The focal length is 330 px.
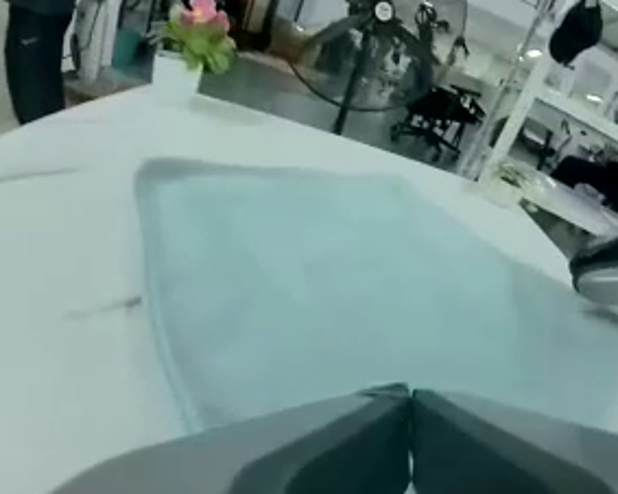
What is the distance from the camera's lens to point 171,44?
0.428m

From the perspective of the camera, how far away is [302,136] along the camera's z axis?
0.503 meters

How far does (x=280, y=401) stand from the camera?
0.519 feet

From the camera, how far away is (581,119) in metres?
0.840

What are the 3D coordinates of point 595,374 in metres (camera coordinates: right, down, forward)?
(0.211, 0.105, 0.182)

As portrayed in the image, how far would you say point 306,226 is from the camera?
0.937ft

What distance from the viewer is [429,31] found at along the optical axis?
3.561ft

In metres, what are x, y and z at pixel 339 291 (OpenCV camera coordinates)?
(0.020, 0.030, 0.219)

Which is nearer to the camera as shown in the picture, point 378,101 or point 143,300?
point 143,300

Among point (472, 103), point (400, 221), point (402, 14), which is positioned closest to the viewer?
point (400, 221)

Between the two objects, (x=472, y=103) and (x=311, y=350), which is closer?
(x=311, y=350)

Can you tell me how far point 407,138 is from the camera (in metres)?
2.610

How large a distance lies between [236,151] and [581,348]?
41.2 cm

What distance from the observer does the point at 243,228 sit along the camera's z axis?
264 mm

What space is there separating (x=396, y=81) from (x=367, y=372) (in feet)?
4.341

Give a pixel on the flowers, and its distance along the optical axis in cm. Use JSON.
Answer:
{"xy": [201, 36], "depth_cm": 41.3}

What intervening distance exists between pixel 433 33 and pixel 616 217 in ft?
4.389

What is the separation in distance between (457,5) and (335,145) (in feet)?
3.503
